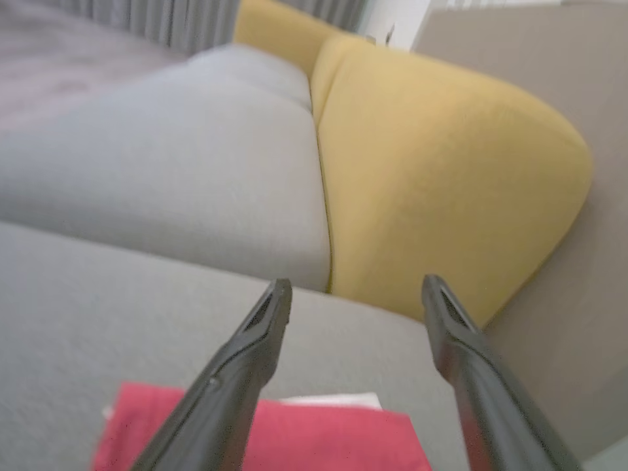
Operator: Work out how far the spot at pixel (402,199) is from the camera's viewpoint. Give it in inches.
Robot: It's about 17.8 in away.
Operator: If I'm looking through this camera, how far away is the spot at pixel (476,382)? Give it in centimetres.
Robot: The camera is 6.4 cm from the spot at pixel (476,382).
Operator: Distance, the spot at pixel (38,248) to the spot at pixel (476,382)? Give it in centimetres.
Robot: About 41.0 cm, straight-line.
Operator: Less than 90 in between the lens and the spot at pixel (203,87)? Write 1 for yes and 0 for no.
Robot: 1
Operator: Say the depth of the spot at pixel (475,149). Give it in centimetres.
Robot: 39.8 cm or so.
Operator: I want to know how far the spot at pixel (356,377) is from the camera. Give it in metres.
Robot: The camera is 0.314 m from the spot at pixel (356,377).
